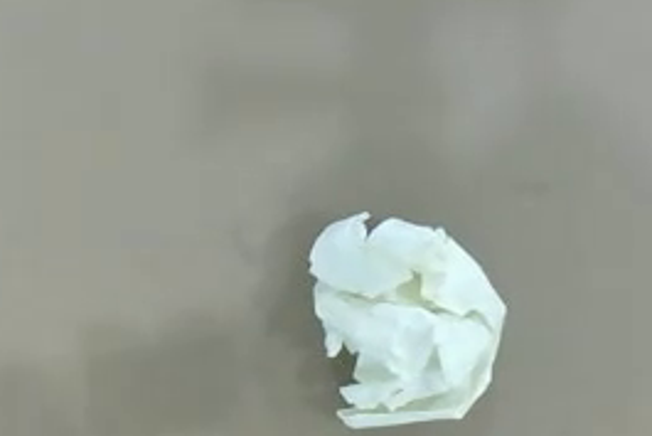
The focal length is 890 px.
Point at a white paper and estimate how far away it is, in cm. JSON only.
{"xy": [404, 299], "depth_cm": 20.2}
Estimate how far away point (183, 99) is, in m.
0.217
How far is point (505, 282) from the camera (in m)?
0.226
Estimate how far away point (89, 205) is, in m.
0.221
